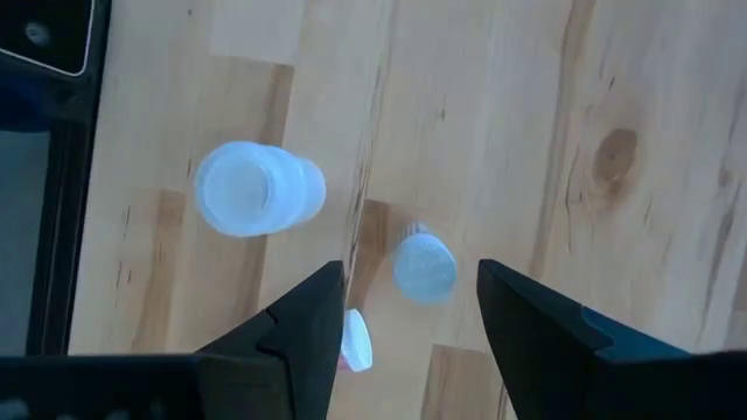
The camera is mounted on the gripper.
The left/right displacement of the larger white bottle at (x=253, y=190) relative to the tool tip is 2.0in left.
From the hand camera's perspective, the larger white bottle at (x=253, y=190) is offset from the gripper centerline by 0.8in up.
In the pointing direction, the distance still to close between the jaws and the larger white bottle at (x=253, y=190) is 0.7in.
